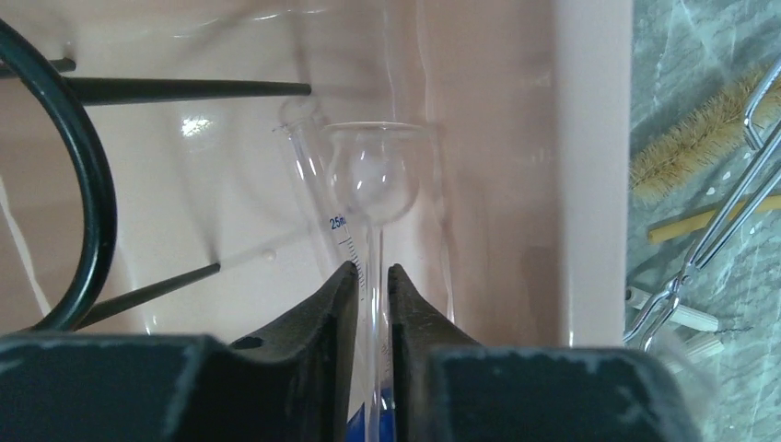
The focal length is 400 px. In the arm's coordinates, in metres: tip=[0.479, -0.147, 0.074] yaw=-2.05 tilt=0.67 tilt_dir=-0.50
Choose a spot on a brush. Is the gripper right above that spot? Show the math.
Brush: pixel (704, 138)
Where the gripper would land: (376, 233)
Error right in the image ≈ 0.168 m
Error up in the image ≈ 0.050 m
Image right, in the arm's axes = (cos(yaw), sin(yaw)) = (cos(-2.05), sin(-2.05)) = (-0.461, -0.887)
Image up, in the arm's axes = (-sin(yaw), cos(yaw)) = (0.887, -0.461)
Move = error right * image right + error up * image up = 0.168 * (-0.461, -0.887) + 0.050 * (0.887, -0.461) = (-0.033, -0.172) m
New position = tip + move = (0.479, -0.147) + (-0.033, -0.172) = (0.446, -0.319) m
Length of the move = sqrt((-0.033)^2 + (-0.172)^2) = 0.175 m
Lined up (within 0.02 m)? 0.175 >= 0.02, so no
